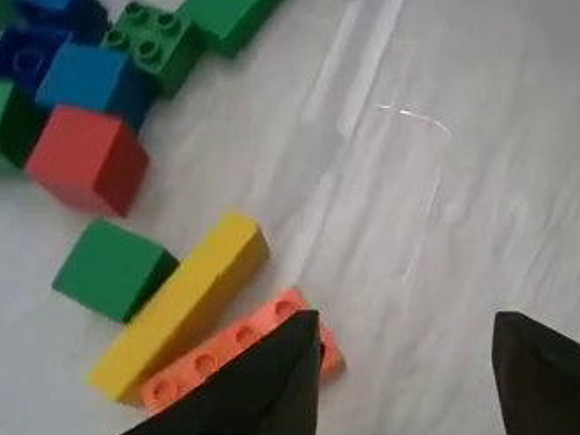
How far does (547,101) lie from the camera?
244mm

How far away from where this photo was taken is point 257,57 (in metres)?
0.271

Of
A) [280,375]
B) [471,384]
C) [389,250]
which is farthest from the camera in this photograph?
[389,250]

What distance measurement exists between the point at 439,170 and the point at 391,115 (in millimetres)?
33

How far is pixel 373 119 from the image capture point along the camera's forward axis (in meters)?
0.251

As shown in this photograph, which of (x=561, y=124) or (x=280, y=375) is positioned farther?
(x=561, y=124)

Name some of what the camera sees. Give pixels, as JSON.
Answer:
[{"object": "orange brick", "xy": [230, 358]}]

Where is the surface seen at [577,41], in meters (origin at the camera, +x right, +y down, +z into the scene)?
(0.132, -0.081, 0.255)

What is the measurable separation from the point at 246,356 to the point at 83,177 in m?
0.157

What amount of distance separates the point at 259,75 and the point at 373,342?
0.434ft

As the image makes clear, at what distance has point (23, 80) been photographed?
0.253 metres

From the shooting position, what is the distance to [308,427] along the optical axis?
0.310 feet

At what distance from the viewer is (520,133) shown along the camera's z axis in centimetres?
24.0

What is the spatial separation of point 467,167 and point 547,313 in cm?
6.8

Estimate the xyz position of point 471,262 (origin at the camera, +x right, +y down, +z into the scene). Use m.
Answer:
(0.072, 0.018, 0.221)

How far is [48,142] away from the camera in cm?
22.8

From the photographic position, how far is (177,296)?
0.662 feet

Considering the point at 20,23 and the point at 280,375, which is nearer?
the point at 280,375
